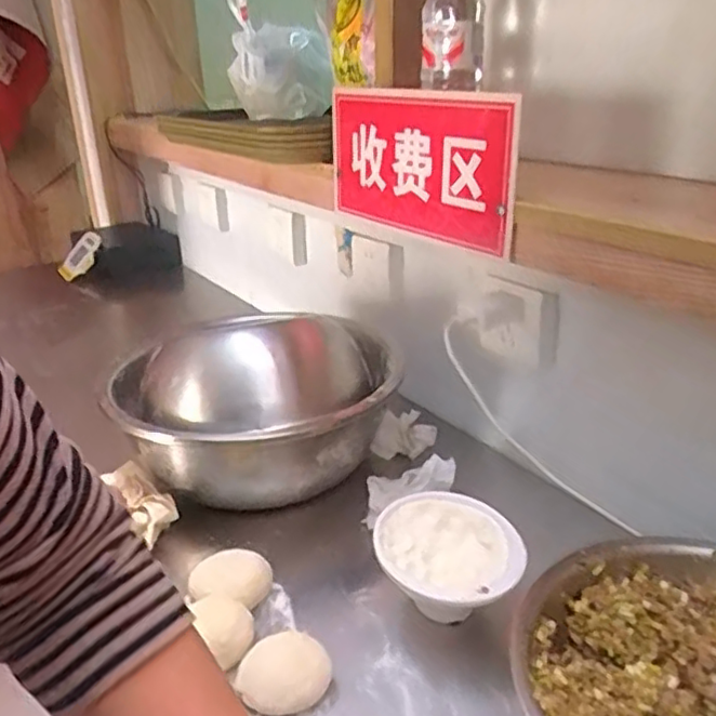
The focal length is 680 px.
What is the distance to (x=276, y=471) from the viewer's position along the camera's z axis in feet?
2.230

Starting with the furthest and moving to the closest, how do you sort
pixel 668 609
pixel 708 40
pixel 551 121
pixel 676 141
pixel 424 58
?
pixel 551 121
pixel 424 58
pixel 676 141
pixel 708 40
pixel 668 609

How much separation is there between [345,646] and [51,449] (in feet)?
1.040

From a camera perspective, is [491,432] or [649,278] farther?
[491,432]

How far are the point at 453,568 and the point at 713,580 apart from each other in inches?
7.80

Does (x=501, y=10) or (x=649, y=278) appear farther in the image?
(x=501, y=10)

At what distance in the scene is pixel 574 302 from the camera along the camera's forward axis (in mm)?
622

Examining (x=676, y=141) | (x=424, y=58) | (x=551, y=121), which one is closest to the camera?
(x=676, y=141)

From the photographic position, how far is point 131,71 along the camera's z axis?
5.142 feet

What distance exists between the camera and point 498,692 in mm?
501

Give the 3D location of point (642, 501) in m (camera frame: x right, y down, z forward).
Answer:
(0.275, 0.139, 0.657)

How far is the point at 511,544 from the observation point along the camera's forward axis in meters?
0.571

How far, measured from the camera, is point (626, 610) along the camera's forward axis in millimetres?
489

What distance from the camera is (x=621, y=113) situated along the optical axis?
77.1 centimetres

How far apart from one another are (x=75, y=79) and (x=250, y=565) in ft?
4.810

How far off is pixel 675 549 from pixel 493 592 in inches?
6.02

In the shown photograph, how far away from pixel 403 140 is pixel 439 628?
471 mm

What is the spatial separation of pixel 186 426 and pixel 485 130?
1.261 feet

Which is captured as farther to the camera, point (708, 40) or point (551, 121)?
point (551, 121)

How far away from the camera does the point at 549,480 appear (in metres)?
0.759

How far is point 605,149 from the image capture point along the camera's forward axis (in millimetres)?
827

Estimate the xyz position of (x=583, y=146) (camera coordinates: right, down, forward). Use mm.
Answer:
(288, -270, 868)

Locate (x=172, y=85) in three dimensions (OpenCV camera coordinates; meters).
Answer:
(-0.445, -0.652, 1.629)
